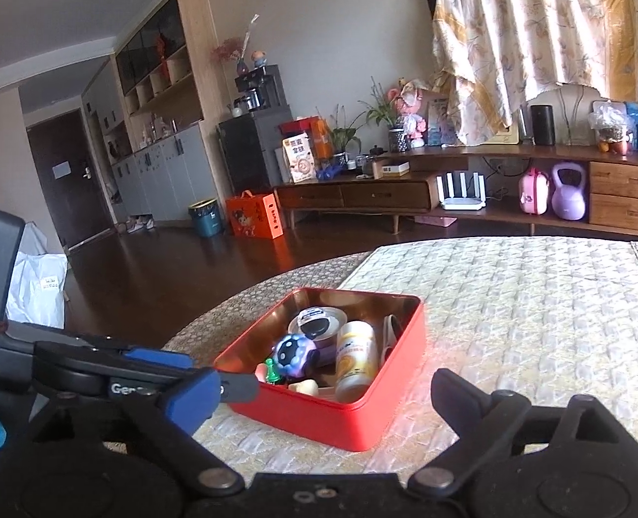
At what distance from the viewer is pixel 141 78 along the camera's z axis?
10.597 feet

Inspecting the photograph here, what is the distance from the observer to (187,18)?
2.511m

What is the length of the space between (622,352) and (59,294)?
4.127 ft

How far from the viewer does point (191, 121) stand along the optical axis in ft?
10.407

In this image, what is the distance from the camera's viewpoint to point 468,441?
0.064m

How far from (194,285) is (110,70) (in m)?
3.390

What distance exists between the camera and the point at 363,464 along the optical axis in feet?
0.924

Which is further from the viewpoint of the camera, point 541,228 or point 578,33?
point 541,228

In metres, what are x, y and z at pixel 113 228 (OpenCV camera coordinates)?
(-2.997, -0.486, 4.767)

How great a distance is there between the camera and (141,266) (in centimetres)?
284.3

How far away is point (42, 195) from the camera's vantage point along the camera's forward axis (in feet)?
10.803

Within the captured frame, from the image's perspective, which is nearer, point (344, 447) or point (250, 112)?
point (344, 447)

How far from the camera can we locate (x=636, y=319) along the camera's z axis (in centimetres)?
33.5

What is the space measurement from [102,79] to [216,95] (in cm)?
236.0

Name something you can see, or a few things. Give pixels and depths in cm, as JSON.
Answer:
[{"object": "red tin box", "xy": [325, 421], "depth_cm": 29.5}, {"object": "blue flower-shaped toy", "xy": [293, 355], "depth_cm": 37.9}]

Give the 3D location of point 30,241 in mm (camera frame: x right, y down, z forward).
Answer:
(-2208, -186, 2169)

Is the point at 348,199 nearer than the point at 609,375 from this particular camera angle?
No

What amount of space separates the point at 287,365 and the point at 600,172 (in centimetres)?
158.6
